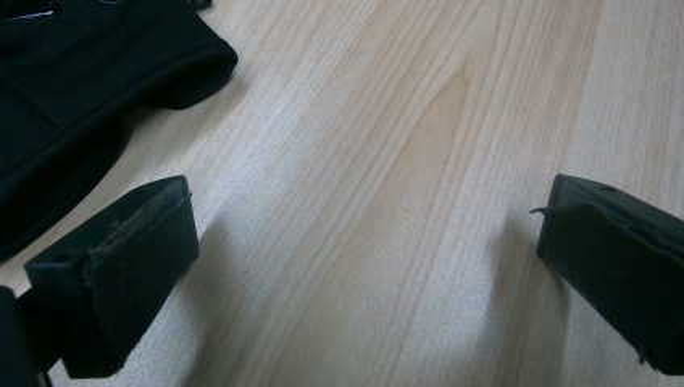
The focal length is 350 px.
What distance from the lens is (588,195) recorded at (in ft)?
0.23

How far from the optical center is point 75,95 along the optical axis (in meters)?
0.10

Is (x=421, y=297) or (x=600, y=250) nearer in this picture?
(x=600, y=250)

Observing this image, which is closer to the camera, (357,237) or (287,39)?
(357,237)

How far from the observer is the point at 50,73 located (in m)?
0.10

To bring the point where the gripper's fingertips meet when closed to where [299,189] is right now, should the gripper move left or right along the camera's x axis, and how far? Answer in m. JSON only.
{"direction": "left", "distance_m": 0.022}

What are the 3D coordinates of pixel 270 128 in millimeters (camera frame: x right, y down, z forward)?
(-23, -21, 110)

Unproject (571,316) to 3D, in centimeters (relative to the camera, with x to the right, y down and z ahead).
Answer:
(5.9, 3.2, 8.9)

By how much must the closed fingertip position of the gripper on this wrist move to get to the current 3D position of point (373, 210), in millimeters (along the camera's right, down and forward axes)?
(-1, 3, -11)

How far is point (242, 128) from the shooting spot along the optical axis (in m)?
0.11

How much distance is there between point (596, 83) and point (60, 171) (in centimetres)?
17.0

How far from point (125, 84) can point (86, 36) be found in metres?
0.03

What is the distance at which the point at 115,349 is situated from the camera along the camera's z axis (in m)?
0.06

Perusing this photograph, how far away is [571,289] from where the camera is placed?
9.2cm

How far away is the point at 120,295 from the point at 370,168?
0.07m

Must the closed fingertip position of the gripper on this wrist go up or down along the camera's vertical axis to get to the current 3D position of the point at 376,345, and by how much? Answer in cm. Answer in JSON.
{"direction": "down", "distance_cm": 3.6}

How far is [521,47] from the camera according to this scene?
4.87 inches

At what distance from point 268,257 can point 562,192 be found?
7.3 centimetres

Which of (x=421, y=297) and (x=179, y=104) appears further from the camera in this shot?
(x=179, y=104)

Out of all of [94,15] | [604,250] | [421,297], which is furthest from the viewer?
[94,15]

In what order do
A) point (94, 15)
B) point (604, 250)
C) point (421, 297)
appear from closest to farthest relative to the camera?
1. point (604, 250)
2. point (421, 297)
3. point (94, 15)

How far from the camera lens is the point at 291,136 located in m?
0.11

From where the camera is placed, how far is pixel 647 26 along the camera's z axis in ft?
0.42

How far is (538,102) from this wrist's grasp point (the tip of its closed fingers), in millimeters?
63

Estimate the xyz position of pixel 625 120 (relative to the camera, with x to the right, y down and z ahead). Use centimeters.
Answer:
(9.1, -2.4, 11.2)

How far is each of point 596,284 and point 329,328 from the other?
0.195 ft

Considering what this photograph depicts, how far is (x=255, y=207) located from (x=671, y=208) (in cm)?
12.0
